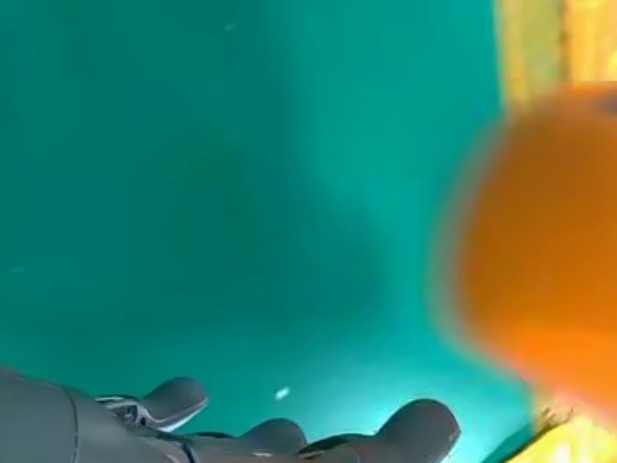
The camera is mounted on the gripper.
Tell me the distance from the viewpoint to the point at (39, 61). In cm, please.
17 centimetres

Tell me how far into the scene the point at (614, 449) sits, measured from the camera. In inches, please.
17 inches

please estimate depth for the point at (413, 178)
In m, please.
0.25 metres

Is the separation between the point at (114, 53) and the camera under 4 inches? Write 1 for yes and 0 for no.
0

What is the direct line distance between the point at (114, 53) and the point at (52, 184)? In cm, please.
4 centimetres

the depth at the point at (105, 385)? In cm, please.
21 centimetres

